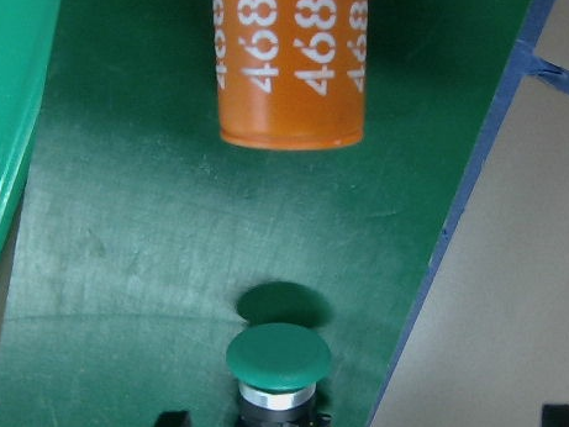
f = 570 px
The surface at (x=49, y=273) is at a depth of 8.7 inches.
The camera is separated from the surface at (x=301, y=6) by 5.7 inches.
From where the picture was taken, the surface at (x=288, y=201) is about 8.2 inches away.
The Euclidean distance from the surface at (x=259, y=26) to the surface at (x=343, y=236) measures 3.5 inches.
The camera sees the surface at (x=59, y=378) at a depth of 9.2 inches.
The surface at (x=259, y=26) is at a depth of 5.9 inches.
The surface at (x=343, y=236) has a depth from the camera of 8.3 inches.
